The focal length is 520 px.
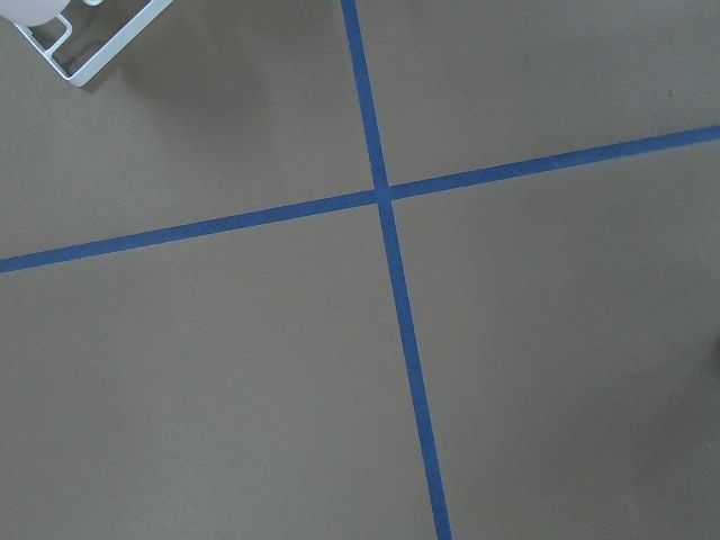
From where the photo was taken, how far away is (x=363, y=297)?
1.195 ft

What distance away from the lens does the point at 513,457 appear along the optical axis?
13.99 inches

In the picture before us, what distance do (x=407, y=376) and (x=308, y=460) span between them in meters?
0.091

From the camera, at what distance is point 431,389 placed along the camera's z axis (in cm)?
36.0

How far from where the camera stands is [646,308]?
0.352m

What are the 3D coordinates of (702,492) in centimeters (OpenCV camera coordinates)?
(22.8, 14.6, 34.7)

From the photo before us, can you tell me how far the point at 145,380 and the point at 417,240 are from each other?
0.713ft

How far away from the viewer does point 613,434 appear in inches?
13.83

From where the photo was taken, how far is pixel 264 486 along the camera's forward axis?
0.365 m

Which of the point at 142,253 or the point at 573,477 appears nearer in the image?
the point at 573,477

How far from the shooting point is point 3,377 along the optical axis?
37.9 centimetres

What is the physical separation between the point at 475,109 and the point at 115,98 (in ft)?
0.848

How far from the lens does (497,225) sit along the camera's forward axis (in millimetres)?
360

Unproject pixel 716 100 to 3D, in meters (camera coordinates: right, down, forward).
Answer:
(0.241, -0.117, 0.352)

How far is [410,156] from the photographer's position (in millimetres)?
365

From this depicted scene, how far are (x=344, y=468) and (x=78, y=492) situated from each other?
0.634 ft

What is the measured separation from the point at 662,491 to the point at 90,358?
0.405 meters

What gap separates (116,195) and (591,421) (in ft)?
1.206

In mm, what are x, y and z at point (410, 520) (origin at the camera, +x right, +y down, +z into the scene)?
(34, 169, 358)
